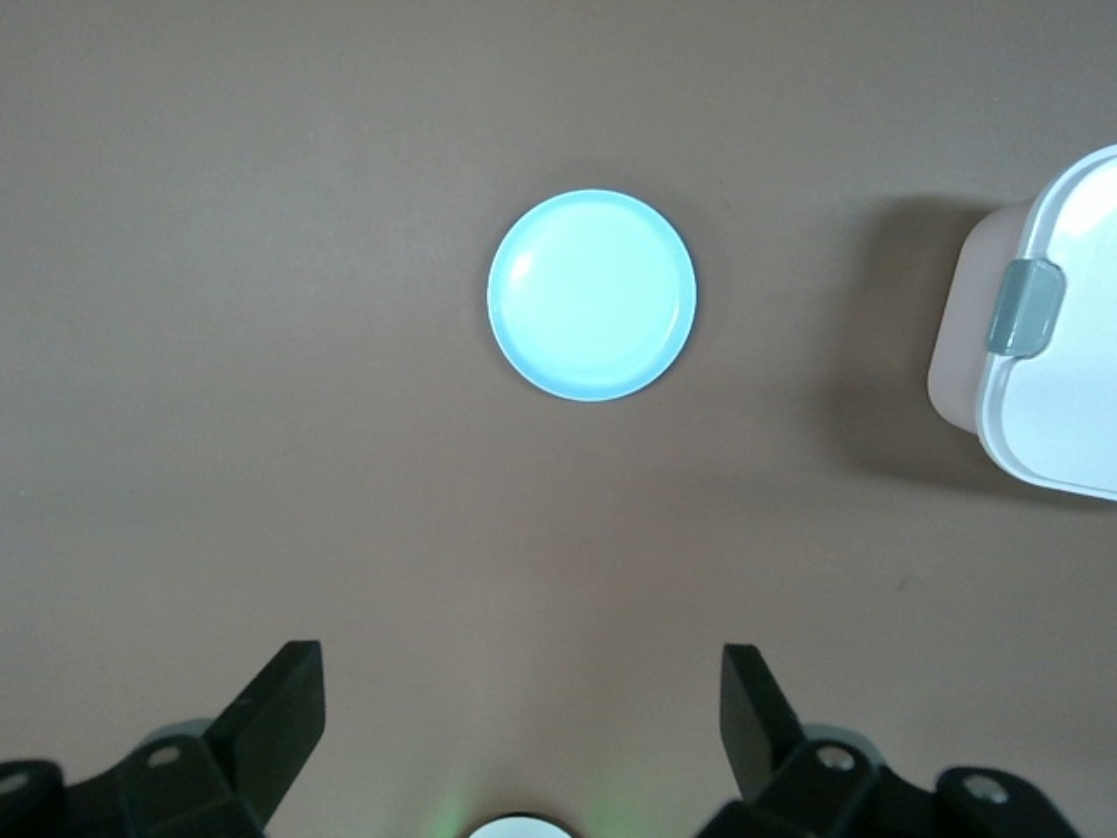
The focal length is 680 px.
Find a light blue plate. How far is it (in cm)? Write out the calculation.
Location: (589, 294)
Edge pixels: (592, 189), (592, 400)
Size in the image = 400 - 189 = 211 px
True size ≈ 18.6 cm
Distance from the camera = focal length * true size / size in the image = 680 * 18.6 / 211 = 59.9 cm
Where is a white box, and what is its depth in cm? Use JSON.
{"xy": [1065, 402], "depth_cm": 46.9}
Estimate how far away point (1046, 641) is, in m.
0.664
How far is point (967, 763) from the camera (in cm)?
69.1
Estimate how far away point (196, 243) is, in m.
0.625
